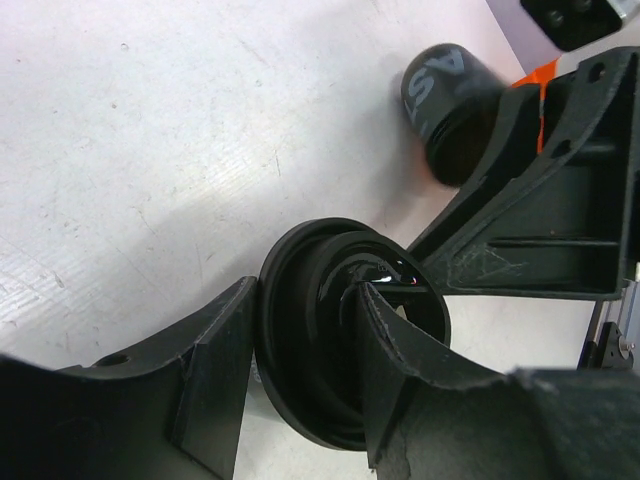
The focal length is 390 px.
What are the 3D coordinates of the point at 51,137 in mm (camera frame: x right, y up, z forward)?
(-126, 51, 185)

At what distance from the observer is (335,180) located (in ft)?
0.929

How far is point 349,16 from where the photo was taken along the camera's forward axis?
12.79 inches

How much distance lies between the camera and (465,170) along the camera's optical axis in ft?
0.959

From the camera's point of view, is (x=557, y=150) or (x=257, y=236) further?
(x=257, y=236)

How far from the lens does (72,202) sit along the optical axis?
0.185m

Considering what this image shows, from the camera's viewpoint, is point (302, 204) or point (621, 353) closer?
point (302, 204)

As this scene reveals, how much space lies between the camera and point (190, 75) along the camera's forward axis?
0.232 metres

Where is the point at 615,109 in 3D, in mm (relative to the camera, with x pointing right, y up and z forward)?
(118, 54, 155)

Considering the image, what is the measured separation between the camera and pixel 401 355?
0.260 feet

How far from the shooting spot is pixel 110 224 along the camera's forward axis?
0.193 metres

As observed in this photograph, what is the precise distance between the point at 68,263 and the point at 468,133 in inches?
9.98

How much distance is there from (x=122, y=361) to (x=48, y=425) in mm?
32

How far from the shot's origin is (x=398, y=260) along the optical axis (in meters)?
0.164

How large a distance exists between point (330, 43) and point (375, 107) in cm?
6.1

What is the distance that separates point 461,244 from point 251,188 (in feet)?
0.427

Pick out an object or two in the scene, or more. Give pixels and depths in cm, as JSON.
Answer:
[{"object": "lid", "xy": [320, 245], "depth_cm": 15.1}]

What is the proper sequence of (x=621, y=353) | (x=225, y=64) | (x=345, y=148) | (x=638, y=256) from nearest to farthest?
(x=638, y=256), (x=225, y=64), (x=345, y=148), (x=621, y=353)
